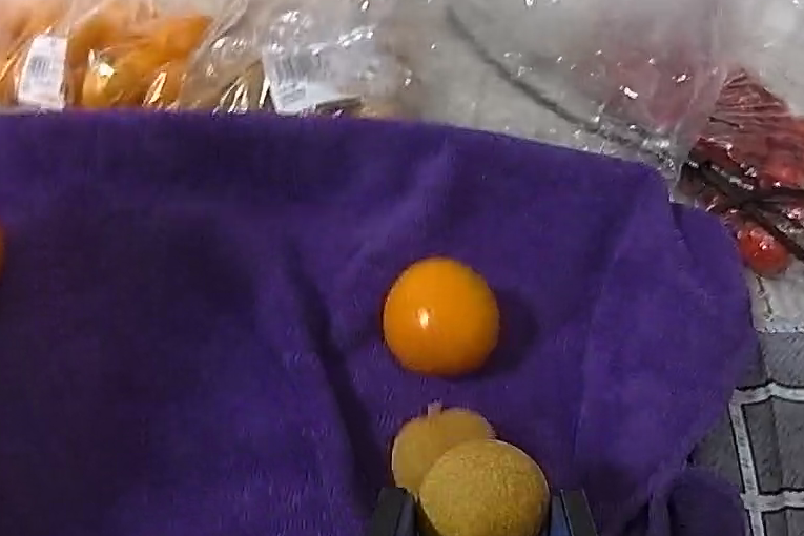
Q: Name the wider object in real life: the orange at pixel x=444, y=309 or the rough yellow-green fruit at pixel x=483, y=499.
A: The orange
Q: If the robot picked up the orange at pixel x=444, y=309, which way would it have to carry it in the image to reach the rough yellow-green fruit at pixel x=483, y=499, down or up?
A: Down
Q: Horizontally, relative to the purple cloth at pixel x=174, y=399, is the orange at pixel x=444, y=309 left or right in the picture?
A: Right
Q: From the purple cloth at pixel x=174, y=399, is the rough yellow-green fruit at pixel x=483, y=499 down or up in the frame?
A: Down
